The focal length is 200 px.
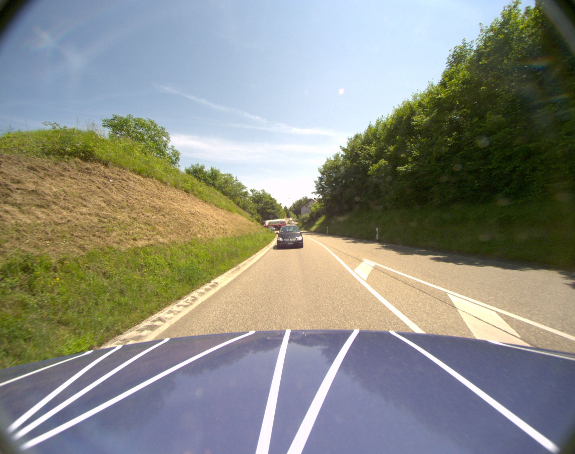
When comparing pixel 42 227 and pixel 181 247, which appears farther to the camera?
pixel 181 247

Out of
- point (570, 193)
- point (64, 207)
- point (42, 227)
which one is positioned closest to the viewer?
point (42, 227)

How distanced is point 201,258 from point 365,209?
75.2ft

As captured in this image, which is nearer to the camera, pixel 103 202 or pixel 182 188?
pixel 103 202

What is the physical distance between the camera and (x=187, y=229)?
27.7 ft

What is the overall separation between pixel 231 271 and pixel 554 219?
472 inches

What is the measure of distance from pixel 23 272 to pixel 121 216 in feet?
10.8

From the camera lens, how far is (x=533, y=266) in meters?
6.96

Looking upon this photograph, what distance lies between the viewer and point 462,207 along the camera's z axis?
12.3 metres

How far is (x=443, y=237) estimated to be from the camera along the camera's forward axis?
11.6 metres

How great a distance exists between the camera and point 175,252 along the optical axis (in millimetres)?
6302

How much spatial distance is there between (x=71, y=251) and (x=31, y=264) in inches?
26.8

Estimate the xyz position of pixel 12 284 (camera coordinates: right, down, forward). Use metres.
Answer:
(-3.70, 0.73, 2.70)

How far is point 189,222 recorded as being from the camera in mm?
9260

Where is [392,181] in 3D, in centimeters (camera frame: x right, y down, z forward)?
(1016, -467, 1982)

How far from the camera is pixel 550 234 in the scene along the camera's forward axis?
748 cm

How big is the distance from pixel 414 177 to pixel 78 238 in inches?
699

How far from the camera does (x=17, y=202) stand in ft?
12.5

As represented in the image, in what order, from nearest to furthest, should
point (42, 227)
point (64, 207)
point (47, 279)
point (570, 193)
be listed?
point (47, 279) < point (42, 227) < point (64, 207) < point (570, 193)

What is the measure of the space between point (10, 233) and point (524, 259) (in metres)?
13.7

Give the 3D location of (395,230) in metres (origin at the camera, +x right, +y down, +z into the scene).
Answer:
(8.68, 0.09, 16.39)

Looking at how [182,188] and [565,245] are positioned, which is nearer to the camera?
[565,245]

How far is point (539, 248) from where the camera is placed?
7.34 meters
